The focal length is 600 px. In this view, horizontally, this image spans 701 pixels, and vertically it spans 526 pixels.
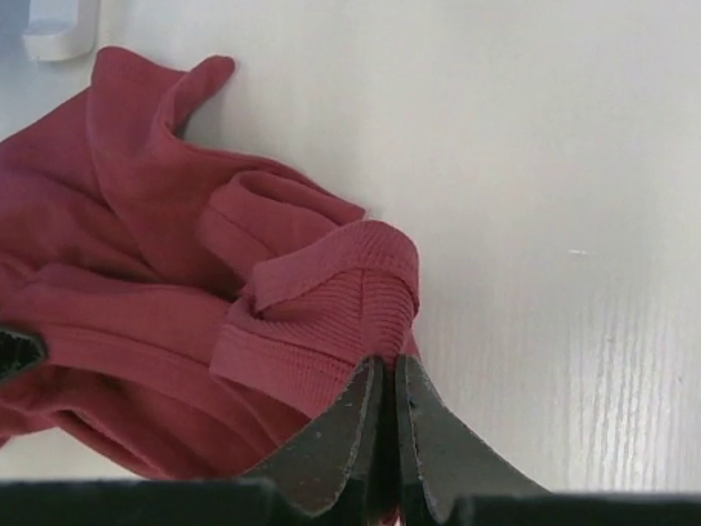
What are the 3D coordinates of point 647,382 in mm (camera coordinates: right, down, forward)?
(147, 59, 284)

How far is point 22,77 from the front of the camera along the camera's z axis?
379 mm

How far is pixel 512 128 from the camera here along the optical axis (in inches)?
12.40

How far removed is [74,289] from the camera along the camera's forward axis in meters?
0.302

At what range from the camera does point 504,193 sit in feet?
1.021

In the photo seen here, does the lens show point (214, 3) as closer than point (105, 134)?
No

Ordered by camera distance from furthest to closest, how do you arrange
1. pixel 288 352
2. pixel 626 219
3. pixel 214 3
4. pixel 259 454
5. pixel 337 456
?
pixel 214 3, pixel 626 219, pixel 259 454, pixel 288 352, pixel 337 456

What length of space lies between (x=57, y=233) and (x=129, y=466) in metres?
0.128

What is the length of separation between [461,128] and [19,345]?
9.35 inches

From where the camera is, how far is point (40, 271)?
1.037 feet

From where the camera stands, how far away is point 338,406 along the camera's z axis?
109 mm

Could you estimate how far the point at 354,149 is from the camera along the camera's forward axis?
0.331 m

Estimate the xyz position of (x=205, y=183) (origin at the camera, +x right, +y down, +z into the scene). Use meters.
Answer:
(-0.075, -0.041, 0.325)

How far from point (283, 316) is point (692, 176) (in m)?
0.231

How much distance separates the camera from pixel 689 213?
0.291m

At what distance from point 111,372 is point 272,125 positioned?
0.154 m

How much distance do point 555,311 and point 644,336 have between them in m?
0.045

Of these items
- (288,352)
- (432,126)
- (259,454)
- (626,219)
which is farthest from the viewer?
(432,126)

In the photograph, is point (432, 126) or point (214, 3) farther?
point (214, 3)

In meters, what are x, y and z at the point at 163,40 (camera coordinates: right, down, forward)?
(-0.107, -0.128, 0.364)

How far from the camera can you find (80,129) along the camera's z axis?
1.151 ft

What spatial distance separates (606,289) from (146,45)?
293mm

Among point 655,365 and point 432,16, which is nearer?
point 655,365
